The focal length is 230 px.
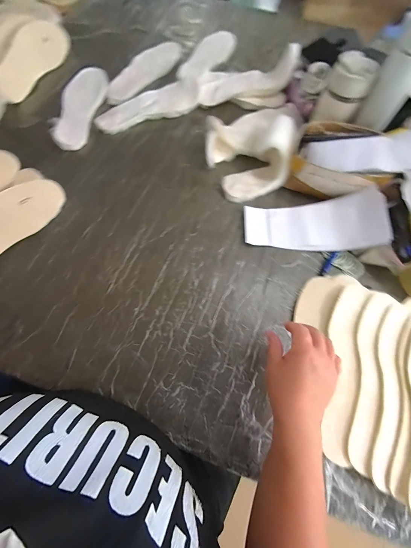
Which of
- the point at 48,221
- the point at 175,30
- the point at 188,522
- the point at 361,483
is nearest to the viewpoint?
the point at 188,522

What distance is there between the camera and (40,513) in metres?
0.18

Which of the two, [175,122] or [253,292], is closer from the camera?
[253,292]

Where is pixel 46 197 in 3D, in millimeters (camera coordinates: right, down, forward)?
(-328, -159, 478)

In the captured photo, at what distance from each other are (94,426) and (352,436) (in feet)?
1.17

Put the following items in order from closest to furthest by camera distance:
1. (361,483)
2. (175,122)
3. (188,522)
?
1. (188,522)
2. (361,483)
3. (175,122)

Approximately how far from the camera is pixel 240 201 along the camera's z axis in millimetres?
514

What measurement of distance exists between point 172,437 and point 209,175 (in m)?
0.52

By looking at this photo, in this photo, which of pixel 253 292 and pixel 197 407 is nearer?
pixel 197 407

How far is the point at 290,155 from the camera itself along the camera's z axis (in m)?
0.47

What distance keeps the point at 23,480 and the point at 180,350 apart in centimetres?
24.0

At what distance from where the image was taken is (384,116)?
481 mm

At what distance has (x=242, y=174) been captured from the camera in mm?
532

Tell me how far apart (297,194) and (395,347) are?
0.34m

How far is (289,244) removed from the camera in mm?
479

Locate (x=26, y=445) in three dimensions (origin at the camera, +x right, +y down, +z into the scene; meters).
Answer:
(-0.164, 0.157, 0.213)

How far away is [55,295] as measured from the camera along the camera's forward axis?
43.2 cm

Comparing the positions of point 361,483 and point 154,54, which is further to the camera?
point 154,54

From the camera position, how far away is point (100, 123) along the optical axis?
571 mm

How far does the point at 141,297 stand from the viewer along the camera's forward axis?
43.7 cm

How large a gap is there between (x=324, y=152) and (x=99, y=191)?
0.49m

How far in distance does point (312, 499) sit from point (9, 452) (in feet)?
0.97

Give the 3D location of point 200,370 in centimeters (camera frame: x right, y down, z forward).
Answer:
(-0.9, 16.3, 39.2)
